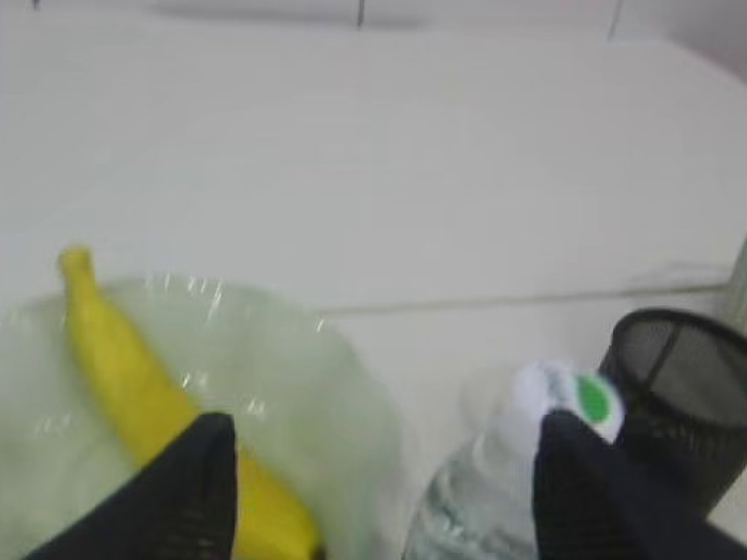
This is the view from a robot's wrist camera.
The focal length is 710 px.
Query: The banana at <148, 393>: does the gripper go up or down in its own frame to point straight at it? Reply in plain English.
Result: Shift down.
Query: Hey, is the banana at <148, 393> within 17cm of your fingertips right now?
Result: No
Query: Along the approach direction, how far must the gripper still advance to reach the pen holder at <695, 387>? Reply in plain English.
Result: 22.6cm more.
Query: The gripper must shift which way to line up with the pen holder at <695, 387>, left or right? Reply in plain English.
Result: For the pen holder at <695, 387>, it's right.
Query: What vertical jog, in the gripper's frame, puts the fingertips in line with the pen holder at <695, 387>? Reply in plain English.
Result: Go 11.5cm down.
